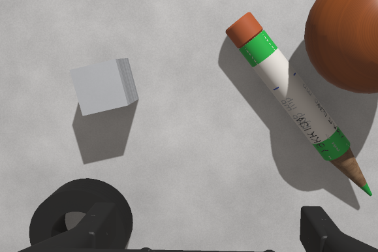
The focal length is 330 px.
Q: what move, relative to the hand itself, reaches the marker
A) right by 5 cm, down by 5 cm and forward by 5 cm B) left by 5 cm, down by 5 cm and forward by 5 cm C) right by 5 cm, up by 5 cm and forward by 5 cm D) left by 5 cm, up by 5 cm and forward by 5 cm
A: C)
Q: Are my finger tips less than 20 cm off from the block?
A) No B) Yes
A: B)
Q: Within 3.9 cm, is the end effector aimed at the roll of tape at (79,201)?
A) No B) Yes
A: A)
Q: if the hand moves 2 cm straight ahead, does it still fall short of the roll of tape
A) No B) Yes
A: B)
